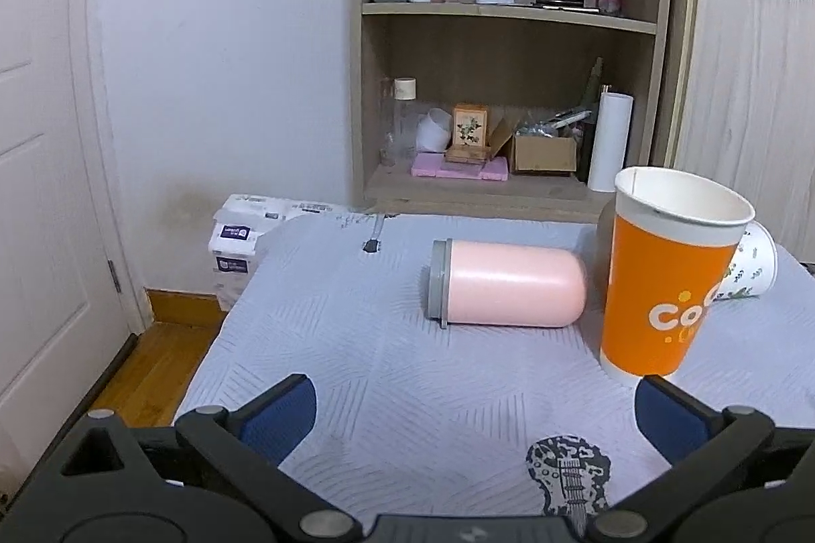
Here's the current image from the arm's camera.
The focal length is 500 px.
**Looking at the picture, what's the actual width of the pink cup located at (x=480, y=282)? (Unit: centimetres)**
6.0

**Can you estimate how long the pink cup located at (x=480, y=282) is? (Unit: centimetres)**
11.6

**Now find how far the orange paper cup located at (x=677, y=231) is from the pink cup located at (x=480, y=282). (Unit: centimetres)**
14.7

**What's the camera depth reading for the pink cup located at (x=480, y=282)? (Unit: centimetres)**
35.5

